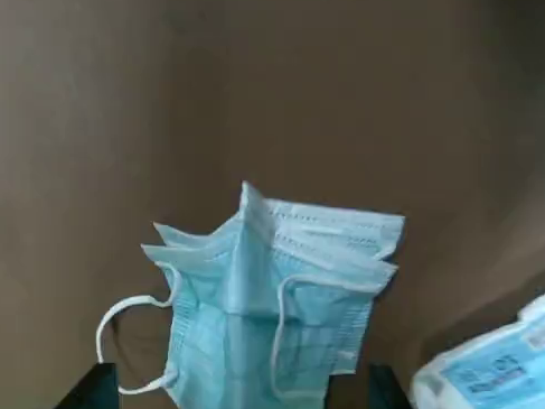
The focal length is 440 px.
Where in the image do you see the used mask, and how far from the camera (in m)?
(263,312), 0.191 m

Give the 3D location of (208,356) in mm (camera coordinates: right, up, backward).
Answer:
(-30, -72, -202)

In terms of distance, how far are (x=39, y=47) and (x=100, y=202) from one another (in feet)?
0.208

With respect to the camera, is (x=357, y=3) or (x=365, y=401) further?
(x=365, y=401)

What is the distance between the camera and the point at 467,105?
0.169 meters

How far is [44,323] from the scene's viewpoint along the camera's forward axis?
0.697ft

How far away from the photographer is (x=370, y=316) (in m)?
0.205

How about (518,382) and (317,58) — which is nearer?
(317,58)

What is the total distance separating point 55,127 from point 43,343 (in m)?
0.115

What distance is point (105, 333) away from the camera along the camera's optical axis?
21.4 cm

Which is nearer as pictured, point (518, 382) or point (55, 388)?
point (518, 382)

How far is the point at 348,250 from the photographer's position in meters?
0.190

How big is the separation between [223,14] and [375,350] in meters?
0.165

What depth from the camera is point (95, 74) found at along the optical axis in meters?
0.168

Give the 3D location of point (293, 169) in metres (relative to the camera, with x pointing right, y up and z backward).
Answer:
(0.009, 0.014, -0.181)

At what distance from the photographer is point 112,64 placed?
166 mm

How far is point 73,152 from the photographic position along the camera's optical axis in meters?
0.179

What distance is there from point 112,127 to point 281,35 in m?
0.075
